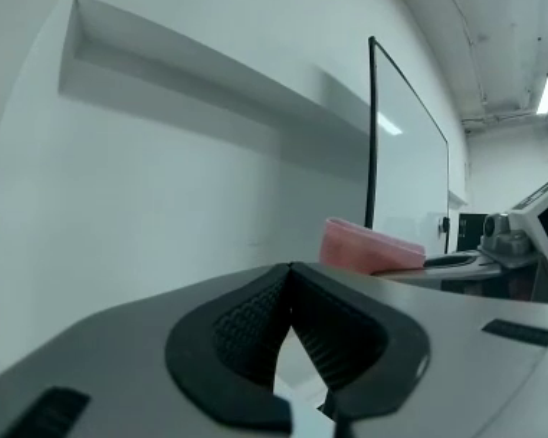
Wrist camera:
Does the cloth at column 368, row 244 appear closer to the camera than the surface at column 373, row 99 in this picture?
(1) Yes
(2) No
(1)
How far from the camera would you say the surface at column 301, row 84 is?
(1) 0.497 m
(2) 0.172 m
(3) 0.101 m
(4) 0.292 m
(1)
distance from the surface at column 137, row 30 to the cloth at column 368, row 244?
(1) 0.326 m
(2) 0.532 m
(2)
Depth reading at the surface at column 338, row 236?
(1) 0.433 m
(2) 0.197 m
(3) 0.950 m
(2)
